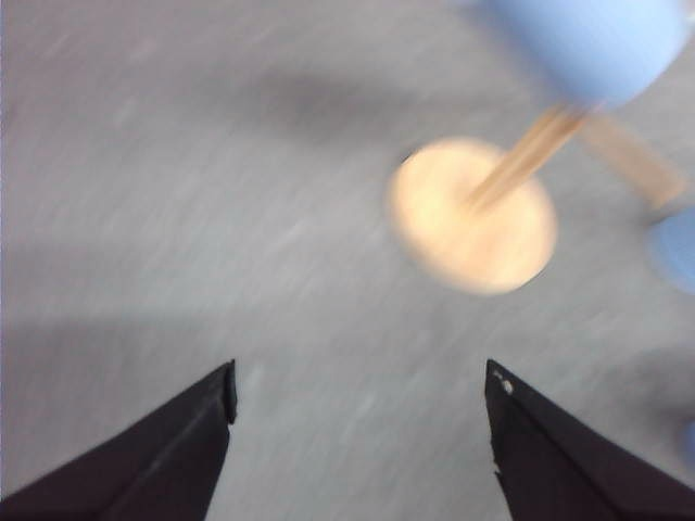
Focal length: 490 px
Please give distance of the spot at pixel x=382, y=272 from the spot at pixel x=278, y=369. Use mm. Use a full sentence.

The distance of the spot at pixel x=382, y=272 from the spot at pixel x=278, y=369 is about 113 mm.

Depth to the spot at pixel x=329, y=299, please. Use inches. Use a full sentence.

The spot at pixel x=329, y=299 appears at a camera distance of 14.3 in.

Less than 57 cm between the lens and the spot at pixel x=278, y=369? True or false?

true

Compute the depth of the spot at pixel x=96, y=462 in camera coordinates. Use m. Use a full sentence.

The spot at pixel x=96, y=462 sits 0.081 m from the camera.

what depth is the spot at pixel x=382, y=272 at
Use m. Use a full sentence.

The spot at pixel x=382, y=272 sits 0.388 m from the camera.

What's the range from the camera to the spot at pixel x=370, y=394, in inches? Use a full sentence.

The spot at pixel x=370, y=394 has a depth from the camera of 13.3 in.

